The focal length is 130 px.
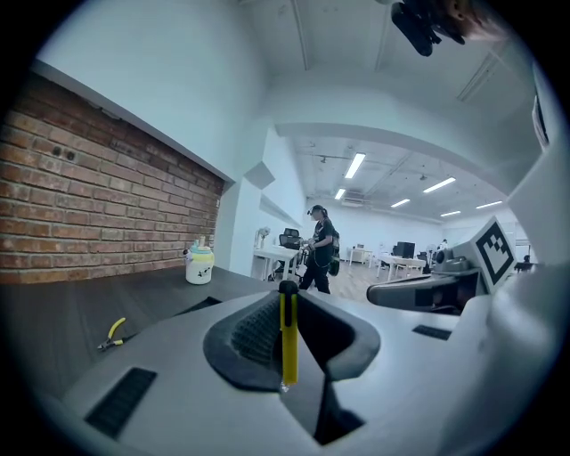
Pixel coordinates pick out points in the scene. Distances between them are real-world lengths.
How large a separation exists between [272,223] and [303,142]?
6.183 feet

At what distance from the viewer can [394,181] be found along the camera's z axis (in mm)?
3554

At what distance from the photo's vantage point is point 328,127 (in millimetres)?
1111

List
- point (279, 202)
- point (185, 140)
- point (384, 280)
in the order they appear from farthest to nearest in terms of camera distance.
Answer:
point (384, 280) > point (279, 202) > point (185, 140)

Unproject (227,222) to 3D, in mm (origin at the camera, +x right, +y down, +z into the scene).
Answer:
(-488, -37, 1070)

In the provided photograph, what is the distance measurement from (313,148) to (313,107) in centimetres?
179.8

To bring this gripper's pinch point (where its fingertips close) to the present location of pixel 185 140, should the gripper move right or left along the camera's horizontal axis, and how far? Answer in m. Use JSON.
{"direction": "left", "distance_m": 0.551}

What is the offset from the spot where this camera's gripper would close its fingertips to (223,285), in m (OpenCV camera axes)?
(-0.297, 0.218, 0.447)

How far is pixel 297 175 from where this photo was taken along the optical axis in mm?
3580

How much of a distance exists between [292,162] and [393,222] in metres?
4.978

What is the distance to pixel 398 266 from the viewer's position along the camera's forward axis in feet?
12.920

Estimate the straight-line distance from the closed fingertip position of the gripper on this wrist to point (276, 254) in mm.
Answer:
1629

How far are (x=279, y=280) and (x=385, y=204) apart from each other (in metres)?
5.280

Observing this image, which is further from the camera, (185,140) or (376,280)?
(376,280)

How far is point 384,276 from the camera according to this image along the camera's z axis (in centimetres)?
365.1

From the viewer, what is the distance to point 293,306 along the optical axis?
0.103 metres

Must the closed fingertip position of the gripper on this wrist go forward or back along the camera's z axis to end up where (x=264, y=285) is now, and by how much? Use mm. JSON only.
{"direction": "forward", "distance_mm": 548}

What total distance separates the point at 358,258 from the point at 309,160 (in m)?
4.363

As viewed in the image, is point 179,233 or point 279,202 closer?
point 179,233

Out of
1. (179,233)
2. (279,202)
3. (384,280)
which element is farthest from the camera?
(384,280)

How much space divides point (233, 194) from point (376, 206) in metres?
5.807

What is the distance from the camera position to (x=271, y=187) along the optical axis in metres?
1.851

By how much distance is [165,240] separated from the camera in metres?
0.644

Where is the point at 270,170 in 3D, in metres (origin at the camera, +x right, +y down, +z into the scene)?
(-0.151, -0.542, 1.234)

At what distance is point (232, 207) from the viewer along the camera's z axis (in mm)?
1068

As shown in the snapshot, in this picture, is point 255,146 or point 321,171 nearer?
point 255,146

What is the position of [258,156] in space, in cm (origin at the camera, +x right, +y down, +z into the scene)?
(-23.0, -59.7, 105.1)
